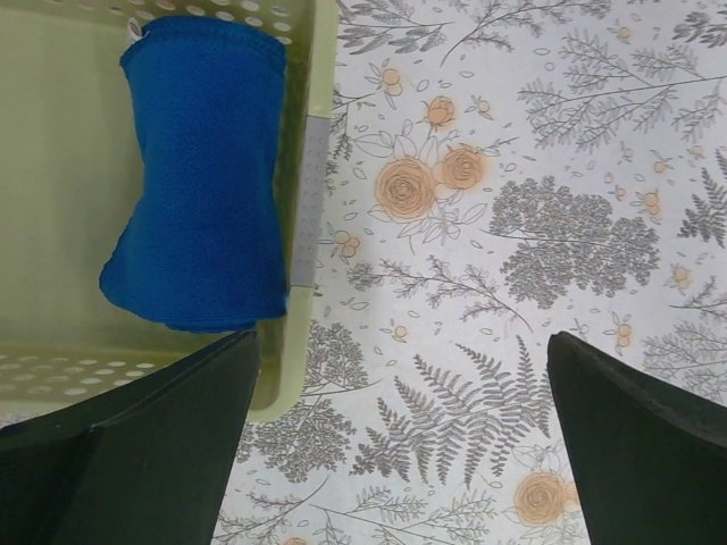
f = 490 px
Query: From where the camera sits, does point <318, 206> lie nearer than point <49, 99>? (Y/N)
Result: Y.
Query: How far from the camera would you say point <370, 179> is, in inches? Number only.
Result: 12.4
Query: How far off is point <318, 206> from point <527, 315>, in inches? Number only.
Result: 6.9
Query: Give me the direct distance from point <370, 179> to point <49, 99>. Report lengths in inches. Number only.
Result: 7.4
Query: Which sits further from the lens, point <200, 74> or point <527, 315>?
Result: point <527, 315>
